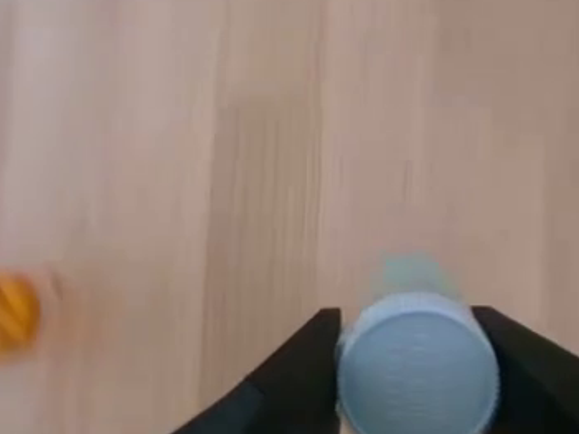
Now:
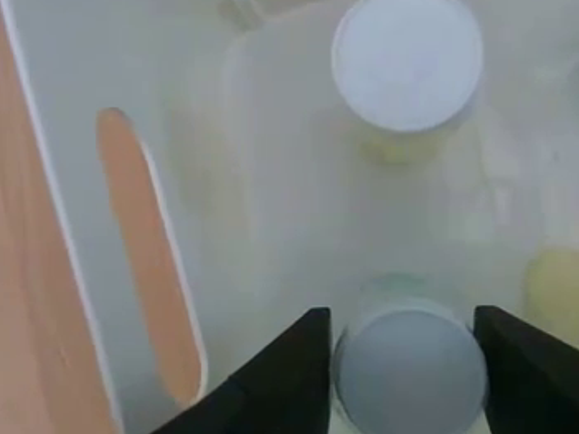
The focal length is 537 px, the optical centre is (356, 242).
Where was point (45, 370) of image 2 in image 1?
[551, 168]
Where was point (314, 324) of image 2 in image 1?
on the gripper
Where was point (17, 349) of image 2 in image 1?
[533, 148]
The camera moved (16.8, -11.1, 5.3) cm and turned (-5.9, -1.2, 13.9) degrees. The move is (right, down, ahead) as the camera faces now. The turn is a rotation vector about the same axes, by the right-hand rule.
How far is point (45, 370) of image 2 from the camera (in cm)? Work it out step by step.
Match in image 1: (551, 168)
Lens distortion: small
Without the rotation = (551, 168) rotated by (5.9, 1.2, -13.9) degrees = (538, 62)
Parallax in x = 538 − 45 = 493 px
Pixels from centre = 538 − 356 = 182 px
Depth = (focal length × move right − pixels from centre × move ahead) / parallax = (537 × 16.8 − 182 × 5.3) / 493 = (9021.6 − 964.6) / 493 = 8057 / 493 = 16.3 cm
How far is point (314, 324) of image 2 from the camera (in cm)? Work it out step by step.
Match in image 1: it moves with the camera, so can't triangulate
Estimated depth ≈ 9.8 cm
